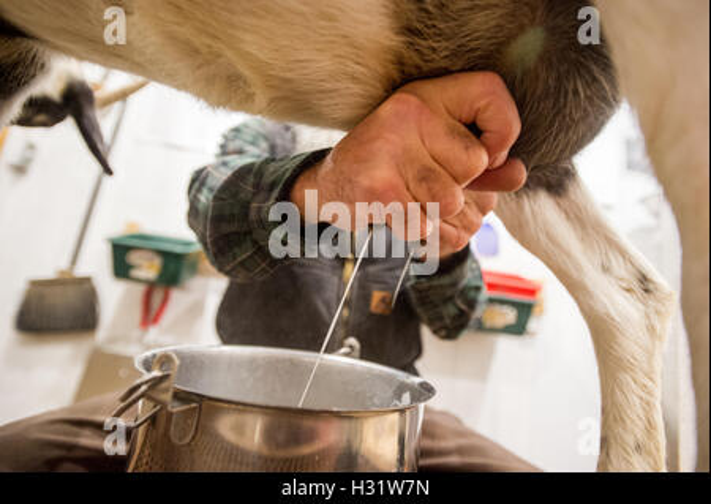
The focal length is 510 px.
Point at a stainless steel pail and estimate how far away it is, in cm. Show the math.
Location: (269, 416)
Endpoints: (117, 409), (421, 419)
Span in the image = √((421 − 117)² + (419 − 409)²) = 304 px
Real span ≈ 22.9 cm
Depth = focal length × real span ÷ span in the image = 510 × 22.9 ÷ 304 = 38.4 cm
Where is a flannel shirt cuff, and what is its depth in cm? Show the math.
Location: (278, 193)
Endpoints: (256, 240), (302, 154)
Span in the image = √((302 − 256)² + (240 − 154)²) = 98 px
Real span ≈ 13.2 cm
Depth = focal length × real span ÷ span in the image = 510 × 13.2 ÷ 98 = 68.7 cm
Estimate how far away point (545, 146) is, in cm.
48.7
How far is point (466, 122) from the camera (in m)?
0.46
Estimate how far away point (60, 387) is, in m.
0.72
